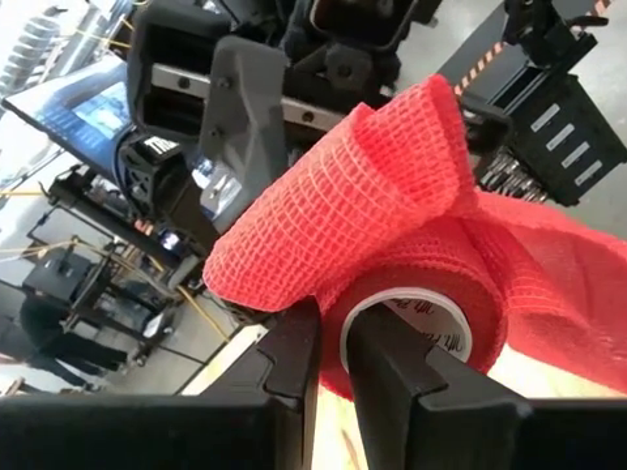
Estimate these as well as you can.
deeper of pixel (7, 183) and the roll near (425, 294): pixel (7, 183)
pixel (0, 370) vs pixel (551, 54) nearer: pixel (551, 54)
pixel (7, 183) / the roll near (425, 294) distance (centimetres): 483.5
distance pixel (353, 355) to pixel (557, 174) (centimetres): 69.2
farthest of pixel (557, 174) and pixel (353, 355): pixel (557, 174)
pixel (408, 357) depth estimate (centimetres): 7.1
pixel (0, 370) to pixel (408, 357) straight line (centimetres): 487.9
